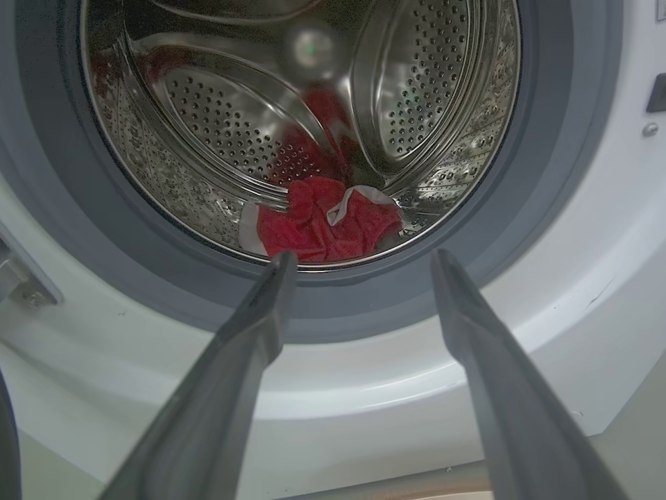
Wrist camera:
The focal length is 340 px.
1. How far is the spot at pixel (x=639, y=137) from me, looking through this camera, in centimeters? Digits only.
19
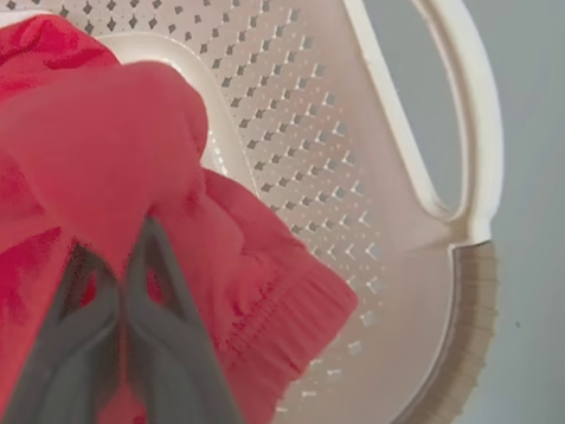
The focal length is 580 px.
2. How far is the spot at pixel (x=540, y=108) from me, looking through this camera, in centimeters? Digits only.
41
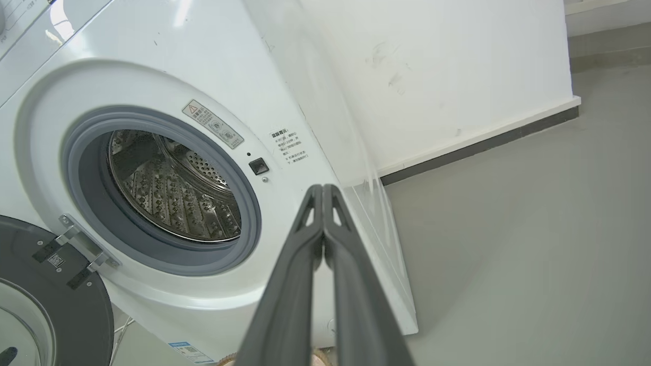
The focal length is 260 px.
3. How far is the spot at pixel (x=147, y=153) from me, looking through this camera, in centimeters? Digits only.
74
